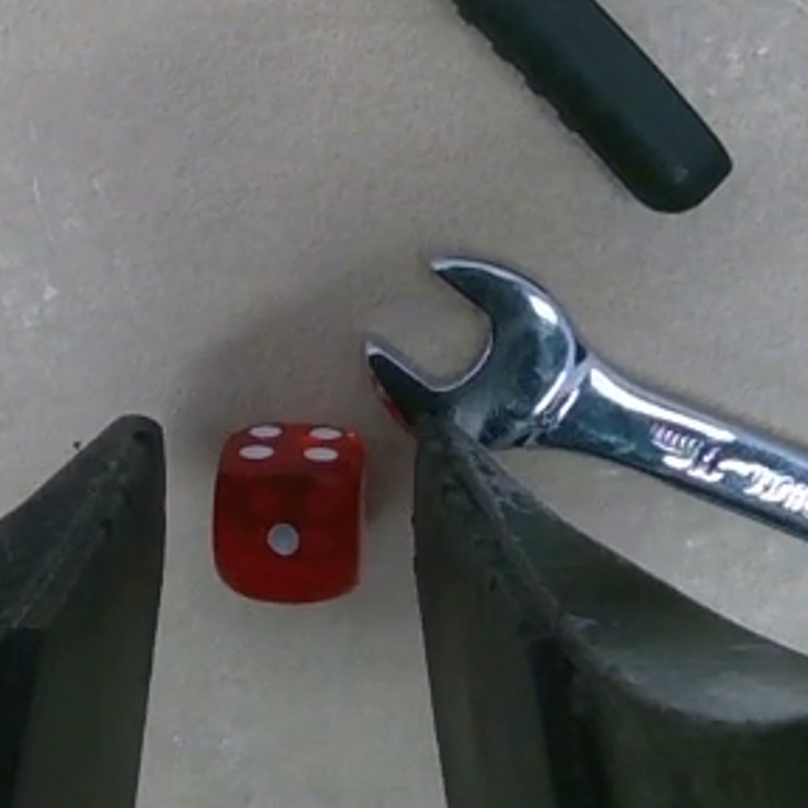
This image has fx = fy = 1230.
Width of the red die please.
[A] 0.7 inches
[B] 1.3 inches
A

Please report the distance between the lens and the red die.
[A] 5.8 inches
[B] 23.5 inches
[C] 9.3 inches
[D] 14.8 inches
A

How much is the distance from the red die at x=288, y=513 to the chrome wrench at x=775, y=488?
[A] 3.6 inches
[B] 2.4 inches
B

